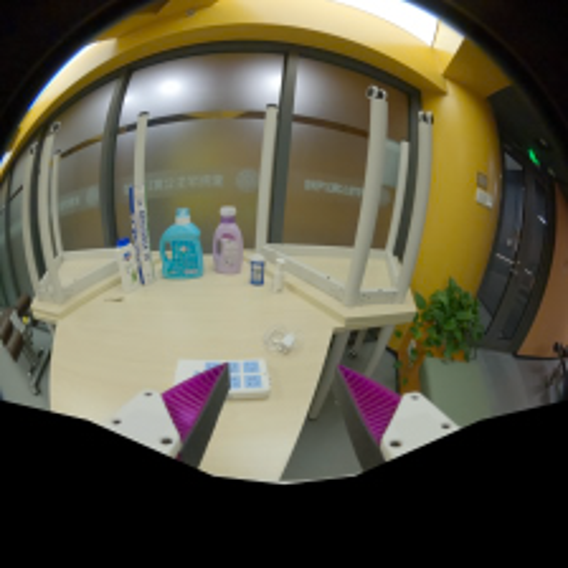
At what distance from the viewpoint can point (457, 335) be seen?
2.809 ft

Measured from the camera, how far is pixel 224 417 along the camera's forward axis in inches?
14.28

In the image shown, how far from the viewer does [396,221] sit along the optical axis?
1.106m

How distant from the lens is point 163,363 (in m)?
0.454

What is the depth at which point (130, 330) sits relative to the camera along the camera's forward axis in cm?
52.9

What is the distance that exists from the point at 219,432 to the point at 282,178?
1.055 m

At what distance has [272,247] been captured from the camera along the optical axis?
1.055 metres

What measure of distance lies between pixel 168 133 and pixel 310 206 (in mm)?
899

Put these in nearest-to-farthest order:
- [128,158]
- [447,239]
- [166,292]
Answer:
[166,292], [128,158], [447,239]

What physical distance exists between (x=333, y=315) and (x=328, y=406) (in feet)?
2.757

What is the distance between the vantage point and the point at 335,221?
1.246m

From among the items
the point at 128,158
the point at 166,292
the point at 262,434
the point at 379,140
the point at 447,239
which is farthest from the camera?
the point at 447,239

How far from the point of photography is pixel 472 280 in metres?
1.152

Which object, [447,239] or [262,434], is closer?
[262,434]

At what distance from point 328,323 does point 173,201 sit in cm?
98.1

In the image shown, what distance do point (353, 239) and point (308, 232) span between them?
0.998 feet

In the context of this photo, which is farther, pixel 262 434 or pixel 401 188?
pixel 401 188

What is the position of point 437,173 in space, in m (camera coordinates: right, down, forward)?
(0.988, -0.707, 1.034)

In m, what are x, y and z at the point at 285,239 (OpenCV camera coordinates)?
(0.005, -0.247, 1.242)

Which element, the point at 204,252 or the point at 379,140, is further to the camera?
the point at 204,252

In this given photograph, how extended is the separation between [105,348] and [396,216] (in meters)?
1.414

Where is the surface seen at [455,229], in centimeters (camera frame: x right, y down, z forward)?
(113.2, -35.6, 110.7)

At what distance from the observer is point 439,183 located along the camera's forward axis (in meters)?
1.053
